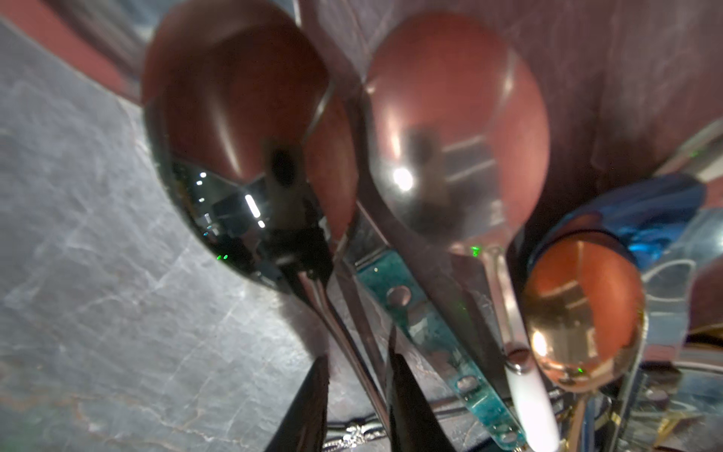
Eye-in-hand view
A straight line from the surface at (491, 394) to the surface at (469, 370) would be 1.9 centimeters long.
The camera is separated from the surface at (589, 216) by 6.6 centimeters.
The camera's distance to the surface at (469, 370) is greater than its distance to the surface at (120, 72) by 3.2 centimeters.
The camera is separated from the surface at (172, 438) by 10.2 centimeters.
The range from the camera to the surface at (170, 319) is 7.8 centimeters.
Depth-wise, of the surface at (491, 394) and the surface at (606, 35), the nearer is the surface at (606, 35).
